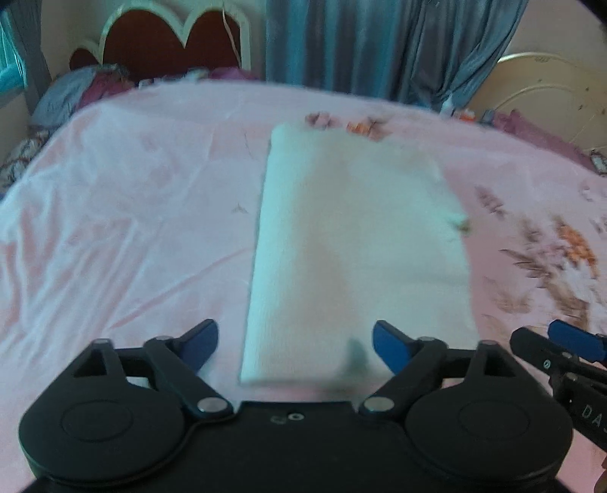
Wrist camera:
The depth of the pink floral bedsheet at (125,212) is 0.241 m.
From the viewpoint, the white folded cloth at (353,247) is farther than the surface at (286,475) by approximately 0.166 m.
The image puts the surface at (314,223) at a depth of 0.213 m.
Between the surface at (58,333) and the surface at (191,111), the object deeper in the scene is the surface at (191,111).
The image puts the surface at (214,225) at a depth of 0.237 m.
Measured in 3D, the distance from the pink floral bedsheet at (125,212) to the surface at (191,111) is 0.205 m.
